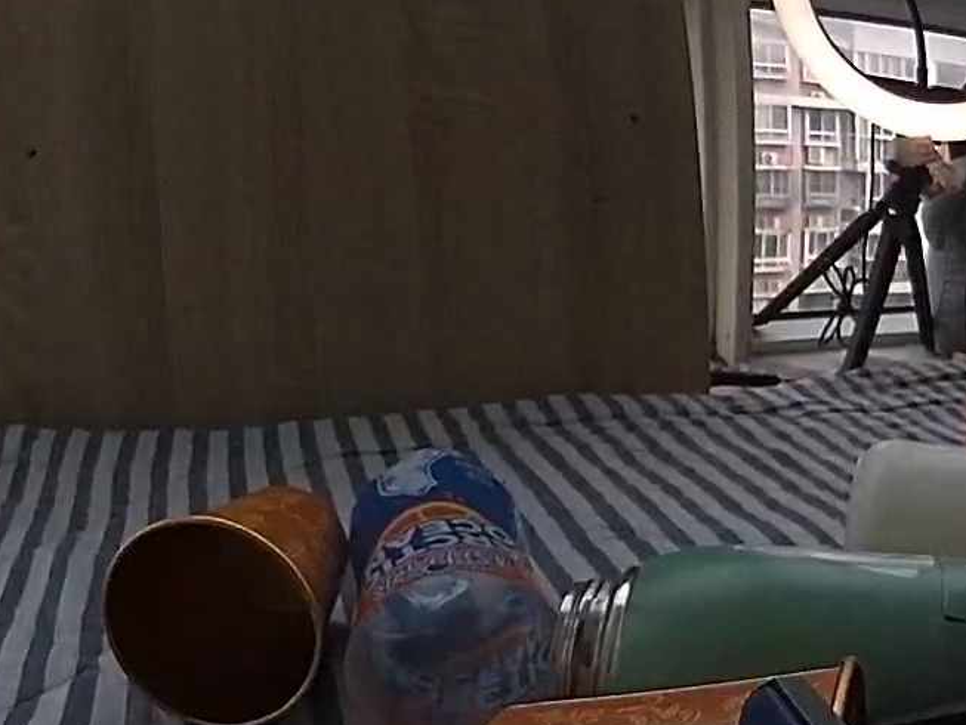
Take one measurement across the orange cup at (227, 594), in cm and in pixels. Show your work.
True size ~ 7.2 cm
Endpoints: (202, 514), (267, 722)
Size in the image = sqrt((267 - 202)**2 + (722 - 514)**2) = 218 px
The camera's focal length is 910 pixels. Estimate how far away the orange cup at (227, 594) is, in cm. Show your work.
Distance from the camera = focal length * true size / size in the image = 910 * 7.2 / 218 = 30.1 cm
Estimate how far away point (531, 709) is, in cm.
20.1
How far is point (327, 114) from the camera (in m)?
0.57
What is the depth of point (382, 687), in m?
0.25
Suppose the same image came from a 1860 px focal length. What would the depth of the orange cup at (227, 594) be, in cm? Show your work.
Distance from the camera = focal length * true size / size in the image = 1860 * 7.2 / 218 = 61.4 cm
